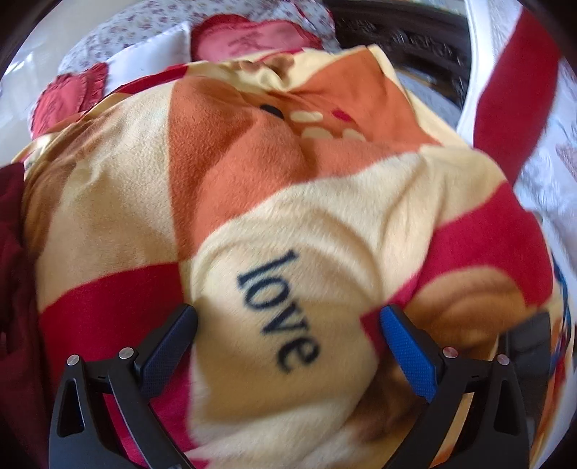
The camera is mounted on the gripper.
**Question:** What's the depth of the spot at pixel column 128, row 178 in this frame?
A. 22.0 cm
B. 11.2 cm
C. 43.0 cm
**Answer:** B

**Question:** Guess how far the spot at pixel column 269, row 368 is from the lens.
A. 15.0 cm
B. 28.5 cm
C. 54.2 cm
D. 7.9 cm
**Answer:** D

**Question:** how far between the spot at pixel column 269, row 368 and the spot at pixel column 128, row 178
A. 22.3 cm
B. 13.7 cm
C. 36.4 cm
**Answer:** B

